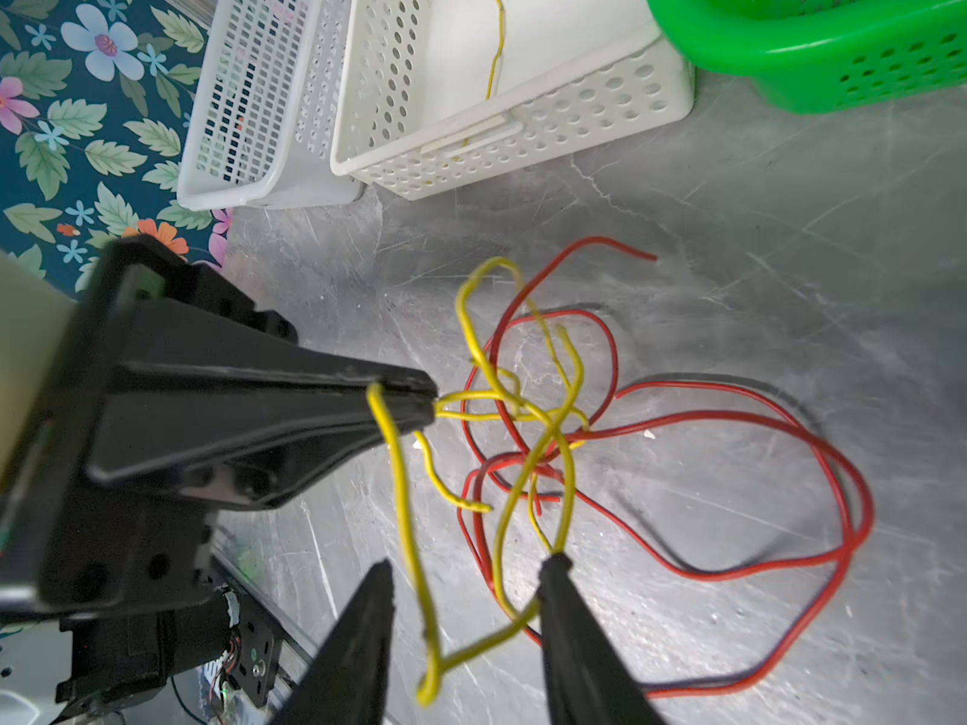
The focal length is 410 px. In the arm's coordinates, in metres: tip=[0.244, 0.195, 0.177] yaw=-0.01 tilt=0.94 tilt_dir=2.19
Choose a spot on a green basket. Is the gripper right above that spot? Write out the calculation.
Green basket: pixel (828, 56)
Spot straight below the gripper: (652, 517)
Error right in the picture ≈ 0.092 m
Error up in the picture ≈ 0.144 m
Picture right, in the arm's axes = (cos(yaw), sin(yaw)) = (cos(-0.01), sin(-0.01)) = (1.000, -0.010)
Picture up, in the arm's axes = (-sin(yaw), cos(yaw)) = (0.010, 1.000)
Move = error right * picture right + error up * picture up = 0.092 * (1.000, -0.010) + 0.144 * (0.010, 1.000) = (0.093, 0.143) m
Target = tip + move = (0.244, 0.195) + (0.093, 0.143) = (0.337, 0.338) m
Length of the move = sqrt(0.093^2 + 0.143^2) = 0.171 m
Lined up (within 0.02 m)? 0.171 >= 0.02, so no
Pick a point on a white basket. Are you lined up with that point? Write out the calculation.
White basket: pixel (594, 79)
Spot straight below the gripper: (652, 517)
Error right in the picture ≈ 0.014 m (measured in the arm's xy plane; from this camera angle, the point appears left of the landing spot)
Error up in the picture ≈ 0.200 m
Picture right, in the arm's axes = (cos(yaw), sin(yaw)) = (cos(-0.01), sin(-0.01)) = (1.000, -0.010)
Picture up, in the arm's axes = (-sin(yaw), cos(yaw)) = (0.010, 1.000)
Move = error right * picture right + error up * picture up = 0.014 * (1.000, -0.010) + 0.200 * (0.010, 1.000) = (0.016, 0.200) m
Target = tip + move = (0.244, 0.195) + (0.016, 0.200) = (0.260, 0.395) m
Length of the move = sqrt(0.016^2 + 0.200^2) = 0.201 m
Lined up (within 0.02 m)? 0.201 >= 0.02, so no
